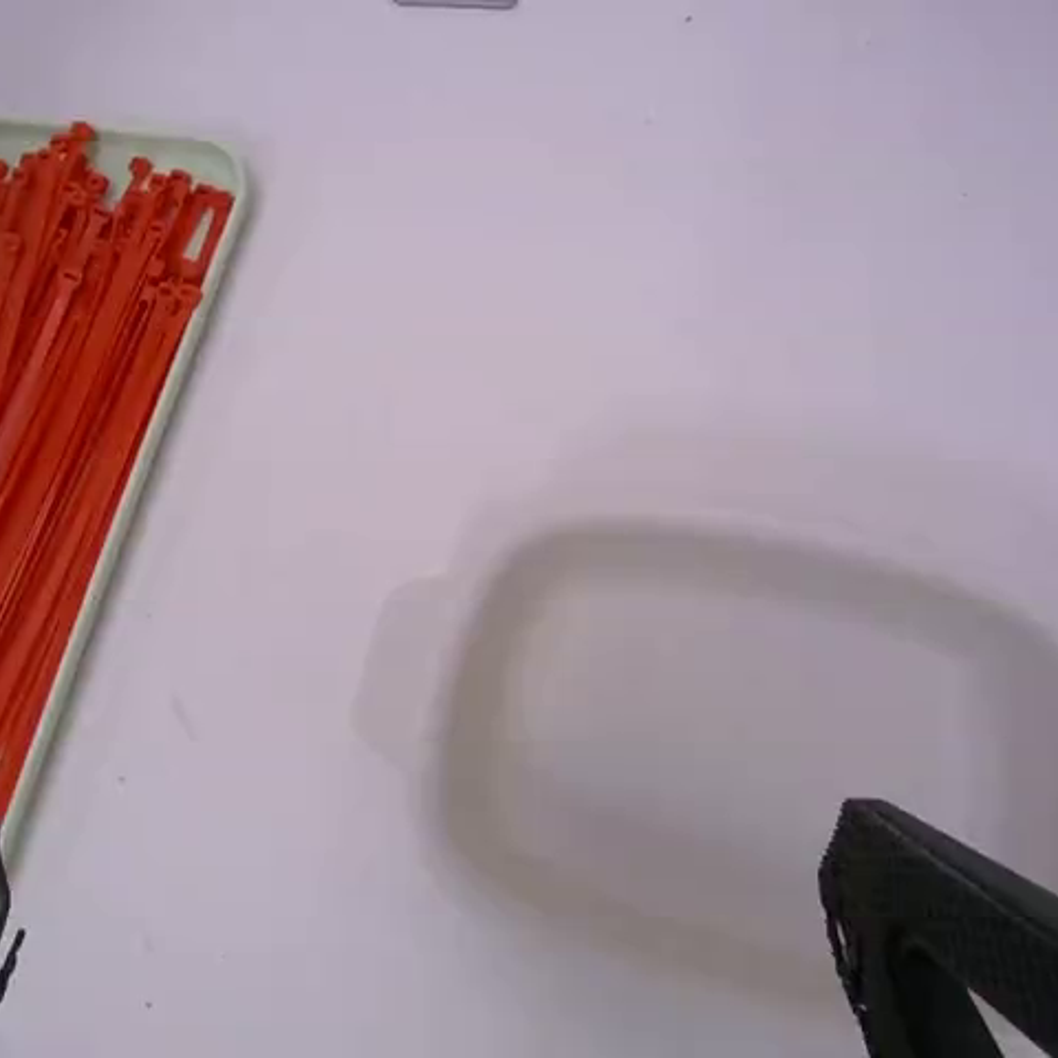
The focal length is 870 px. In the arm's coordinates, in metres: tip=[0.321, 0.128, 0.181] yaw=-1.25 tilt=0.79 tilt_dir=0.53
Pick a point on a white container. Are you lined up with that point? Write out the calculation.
White container: at (746, 706)
Where the gripper would land if it went straight down: (550, 830)
Offset right in the image ≈ 0.068 m
Offset up in the image ≈ 0.040 m
Image right, in the arm's axes = (cos(yaw), sin(yaw)) = (cos(-1.25), sin(-1.25)) = (0.315, -0.949)
Image up, in the arm's axes = (-sin(yaw), cos(yaw)) = (0.949, 0.315)
Move = offset right · image right + offset up · image up = 0.068 · (0.315, -0.949) + 0.040 · (0.949, 0.315) = (0.059, -0.052) m
Goal = tip + move = (0.321, 0.128) + (0.059, -0.052) = (0.380, 0.076) m
Distance to move = √(0.059² + (-0.052)²) = 0.079 m
Lined up (within 0.02 m)? 0.079 ≥ 0.02, so no
